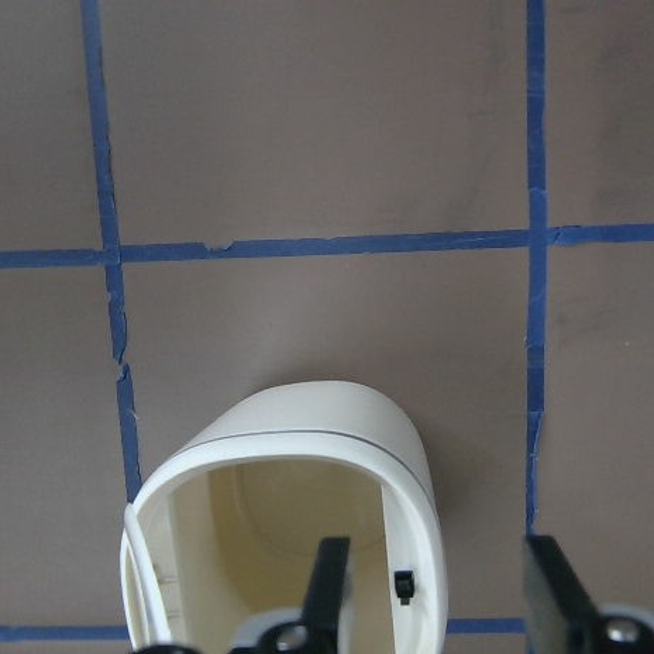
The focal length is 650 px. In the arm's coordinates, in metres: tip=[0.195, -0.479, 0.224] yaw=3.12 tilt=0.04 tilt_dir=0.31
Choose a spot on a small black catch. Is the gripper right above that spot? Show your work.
Small black catch: at (402, 584)
Where the gripper would land: (423, 396)
Offset right in the image ≈ -0.011 m
Offset up in the image ≈ -0.050 m
Image right, in the arm's axes = (cos(yaw), sin(yaw)) = (cos(3.12), sin(3.12)) = (-1.000, 0.022)
Image up, in the arm's axes = (-sin(yaw), cos(yaw)) = (-0.022, -1.000)
Move = offset right · image right + offset up · image up = -0.011 · (-1.000, 0.022) + (-0.050) · (-0.022, -1.000) = (0.012, 0.050) m
Target = tip + move = (0.195, -0.479) + (0.012, 0.050) = (0.207, -0.429) m
Distance to move = √(0.012² + 0.050²) = 0.051 m
Lined up (within 0.02 m)? 0.051 ≥ 0.02, so no
